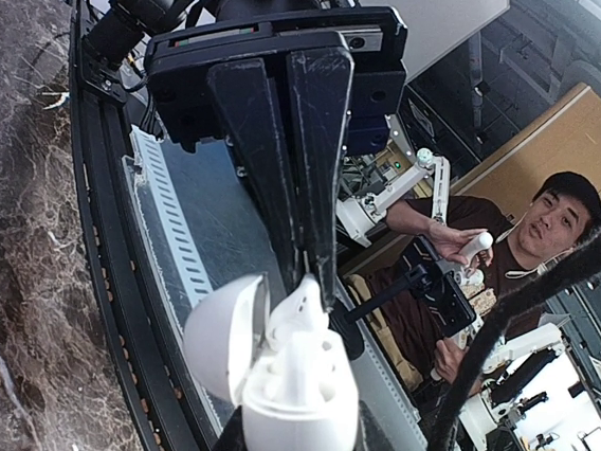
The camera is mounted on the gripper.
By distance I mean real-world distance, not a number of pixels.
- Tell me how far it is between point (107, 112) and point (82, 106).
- 38 millimeters
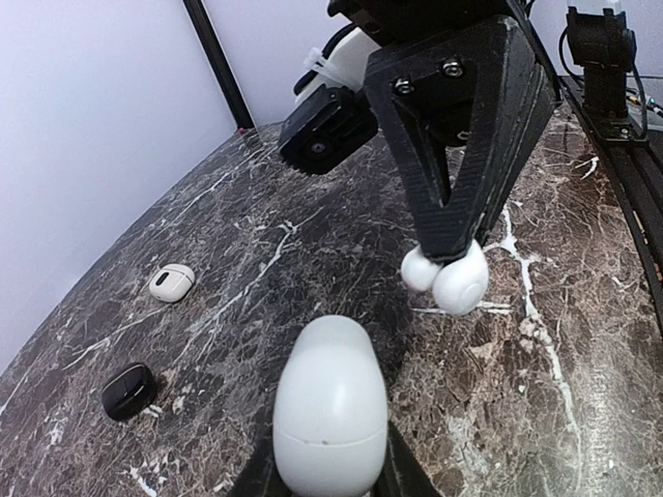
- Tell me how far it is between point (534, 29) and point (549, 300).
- 175 millimeters
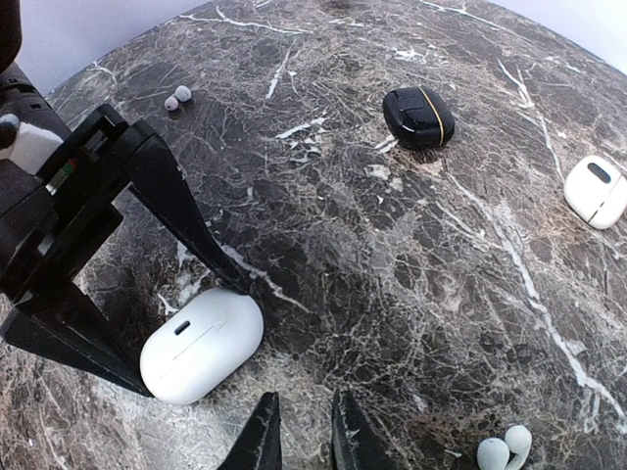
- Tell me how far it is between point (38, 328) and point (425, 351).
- 173 millimeters
